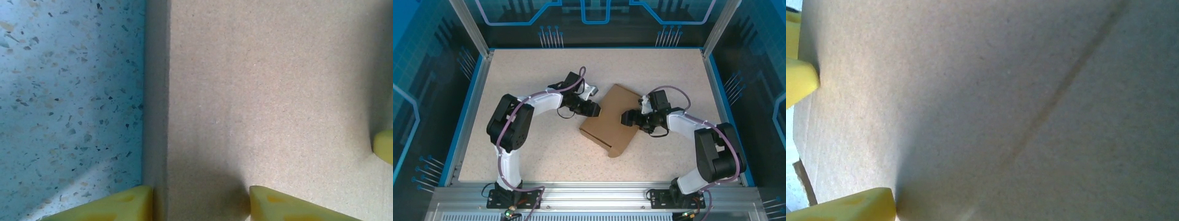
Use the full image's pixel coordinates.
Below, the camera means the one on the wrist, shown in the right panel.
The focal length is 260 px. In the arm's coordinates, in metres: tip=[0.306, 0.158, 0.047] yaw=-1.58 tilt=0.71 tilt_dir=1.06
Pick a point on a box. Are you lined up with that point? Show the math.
Box: at (1016, 43)
Spot straight below the gripper: (1000, 200)
Gap right in the picture ≈ 0.021 m
Gap up in the picture ≈ 0.053 m
Picture right, in the arm's axes = (cos(yaw), sin(yaw)) = (cos(-1.58), sin(-1.58)) = (-0.009, -1.000)
Picture up, in the arm's axes = (-sin(yaw), cos(yaw)) = (1.000, -0.009)
Move = gap right · picture right + gap up · picture up = 0.021 · (-0.009, -1.000) + 0.053 · (1.000, -0.009) = (0.053, -0.021) m
Goal = tip + move = (0.306, 0.158) + (0.053, -0.021) = (0.359, 0.137) m
Distance to move = √(0.053² + (-0.021)²) = 0.057 m
Lined up (within 0.02 m)? 0.057 ≥ 0.02, so no
